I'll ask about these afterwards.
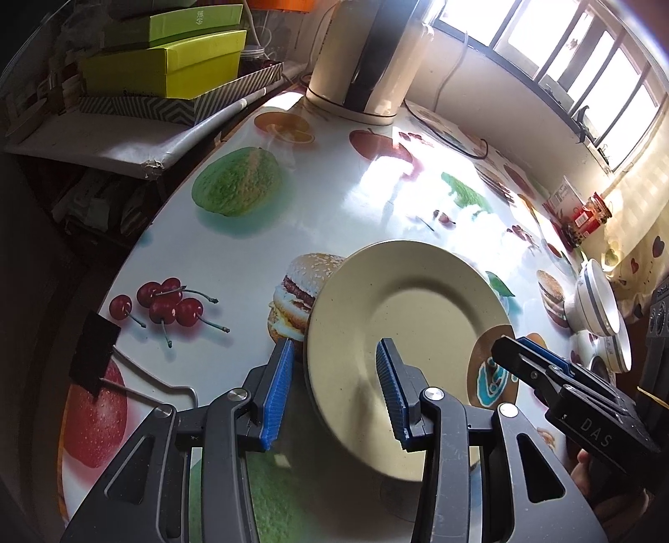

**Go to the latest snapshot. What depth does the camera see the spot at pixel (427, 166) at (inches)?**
The spot at pixel (427, 166) is at a depth of 11 inches.

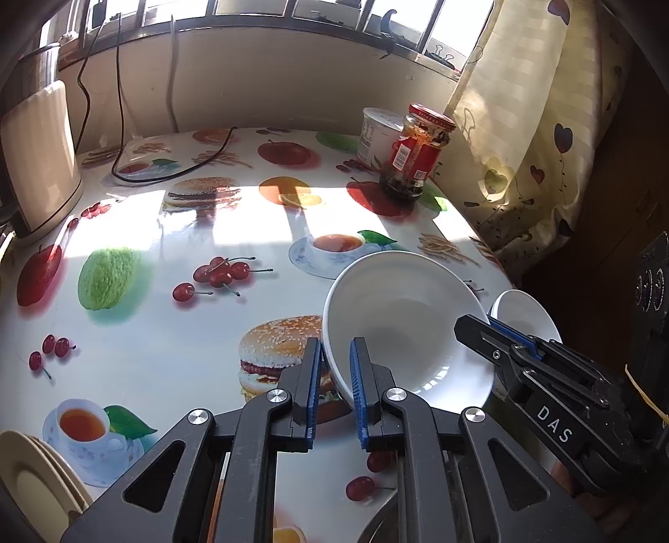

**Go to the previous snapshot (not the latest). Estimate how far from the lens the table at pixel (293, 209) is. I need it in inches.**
The photo places the table at pixel (293, 209) at a depth of 8 inches.

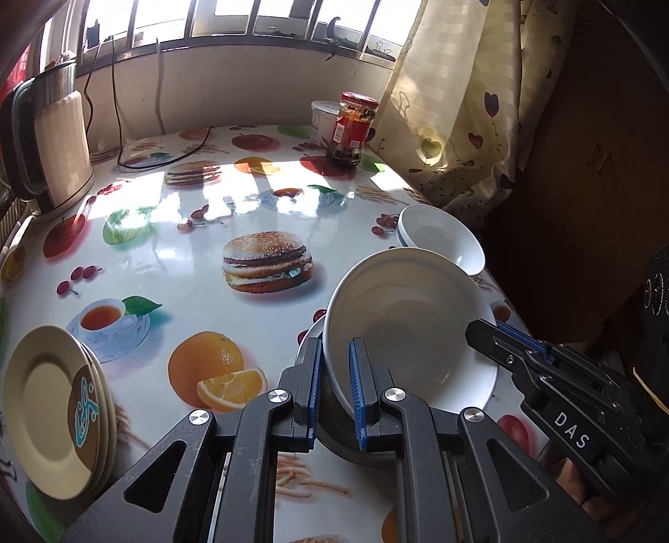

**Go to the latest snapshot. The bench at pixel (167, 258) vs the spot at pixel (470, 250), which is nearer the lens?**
Of the two, the bench at pixel (167, 258) and the spot at pixel (470, 250), the one nearest the camera is the bench at pixel (167, 258).

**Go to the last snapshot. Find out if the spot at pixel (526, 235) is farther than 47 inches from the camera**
No

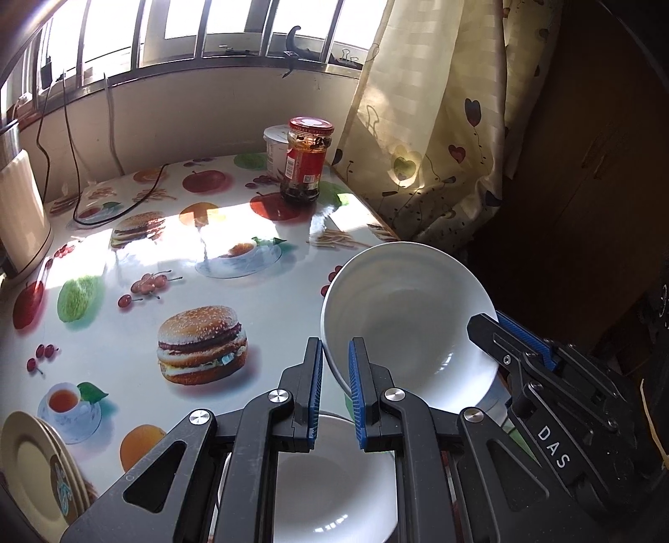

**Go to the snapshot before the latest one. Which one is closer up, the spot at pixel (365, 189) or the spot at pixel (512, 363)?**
Between the spot at pixel (365, 189) and the spot at pixel (512, 363), the one more in the foreground is the spot at pixel (512, 363).

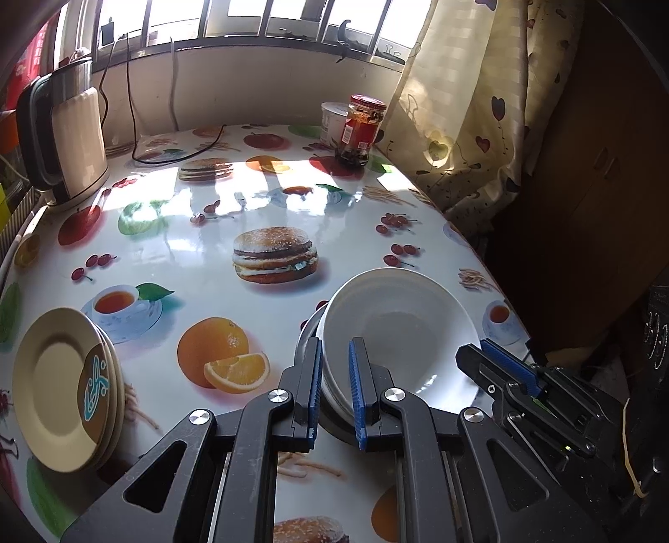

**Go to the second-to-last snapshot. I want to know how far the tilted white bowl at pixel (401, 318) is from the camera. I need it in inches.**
The camera sees the tilted white bowl at pixel (401, 318) at a depth of 6 inches.

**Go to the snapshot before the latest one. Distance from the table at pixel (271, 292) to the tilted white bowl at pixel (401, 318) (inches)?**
The tilted white bowl at pixel (401, 318) and the table at pixel (271, 292) are 6 inches apart.

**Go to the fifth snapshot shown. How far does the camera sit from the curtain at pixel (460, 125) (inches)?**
From where the picture was taken, the curtain at pixel (460, 125) is about 18 inches away.

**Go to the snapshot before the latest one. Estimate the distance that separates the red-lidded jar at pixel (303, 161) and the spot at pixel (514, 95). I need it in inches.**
The actual distance between the red-lidded jar at pixel (303, 161) and the spot at pixel (514, 95) is close to 28 inches.

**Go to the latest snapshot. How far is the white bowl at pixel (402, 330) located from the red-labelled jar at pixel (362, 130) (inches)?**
The red-labelled jar at pixel (362, 130) lies at a distance from the white bowl at pixel (402, 330) of about 14 inches.

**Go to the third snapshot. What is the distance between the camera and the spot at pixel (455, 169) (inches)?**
From the look of it, the spot at pixel (455, 169) is 22 inches from the camera.

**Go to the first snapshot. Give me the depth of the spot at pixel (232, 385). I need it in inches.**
The spot at pixel (232, 385) lies at roughly 5 inches from the camera.

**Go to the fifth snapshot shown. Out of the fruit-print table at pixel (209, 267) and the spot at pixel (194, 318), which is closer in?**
Of the fruit-print table at pixel (209, 267) and the spot at pixel (194, 318), the one in front from the camera's view is the spot at pixel (194, 318).

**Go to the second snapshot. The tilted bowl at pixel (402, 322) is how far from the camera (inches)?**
The tilted bowl at pixel (402, 322) appears at a camera distance of 7 inches.

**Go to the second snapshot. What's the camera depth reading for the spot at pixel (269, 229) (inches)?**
The spot at pixel (269, 229) appears at a camera distance of 10 inches.

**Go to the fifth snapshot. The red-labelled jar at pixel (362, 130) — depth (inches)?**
The distance from the camera to the red-labelled jar at pixel (362, 130) is 15 inches.

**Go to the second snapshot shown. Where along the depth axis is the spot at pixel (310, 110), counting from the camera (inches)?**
From the look of it, the spot at pixel (310, 110) is 17 inches from the camera.

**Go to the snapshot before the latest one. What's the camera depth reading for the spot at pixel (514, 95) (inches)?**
Relative to the camera, the spot at pixel (514, 95) sits at a depth of 18 inches.

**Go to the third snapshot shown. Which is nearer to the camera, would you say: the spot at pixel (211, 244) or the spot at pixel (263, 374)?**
In the comparison between the spot at pixel (211, 244) and the spot at pixel (263, 374), the closer to the camera is the spot at pixel (263, 374).

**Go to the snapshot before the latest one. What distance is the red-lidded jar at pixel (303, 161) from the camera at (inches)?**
The red-lidded jar at pixel (303, 161) appears at a camera distance of 13 inches.

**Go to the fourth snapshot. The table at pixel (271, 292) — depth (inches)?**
The table at pixel (271, 292) is at a depth of 11 inches.

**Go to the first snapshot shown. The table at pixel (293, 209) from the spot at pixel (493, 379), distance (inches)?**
The table at pixel (293, 209) and the spot at pixel (493, 379) sit about 7 inches from each other.

